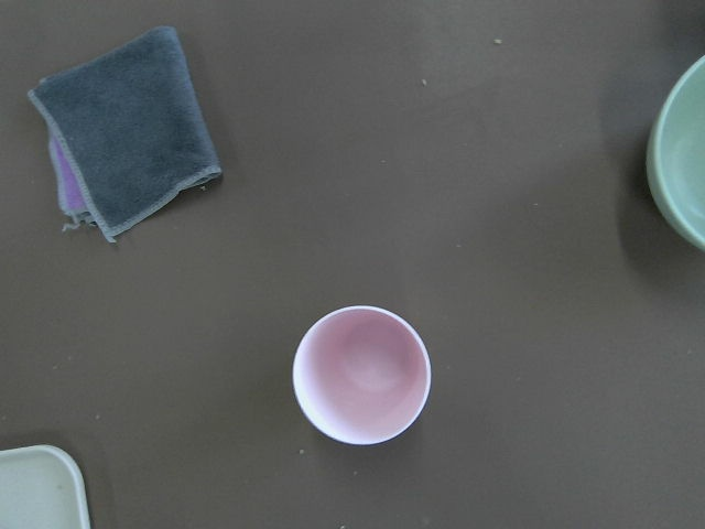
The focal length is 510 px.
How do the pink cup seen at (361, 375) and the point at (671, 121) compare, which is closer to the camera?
point at (671, 121)
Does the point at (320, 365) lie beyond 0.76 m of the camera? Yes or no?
no
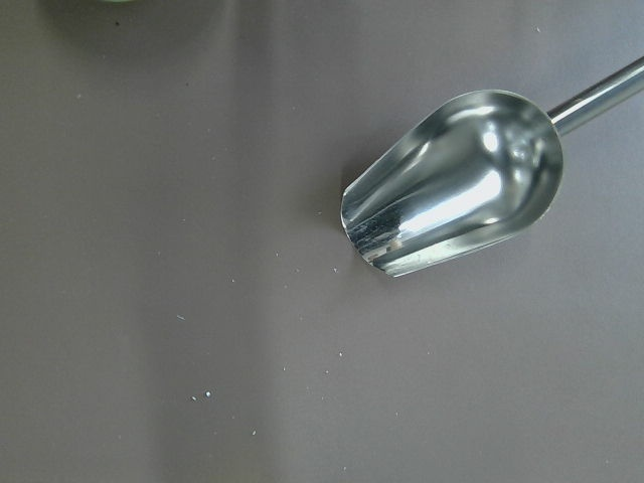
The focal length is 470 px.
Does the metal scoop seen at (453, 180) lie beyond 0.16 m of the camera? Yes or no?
yes
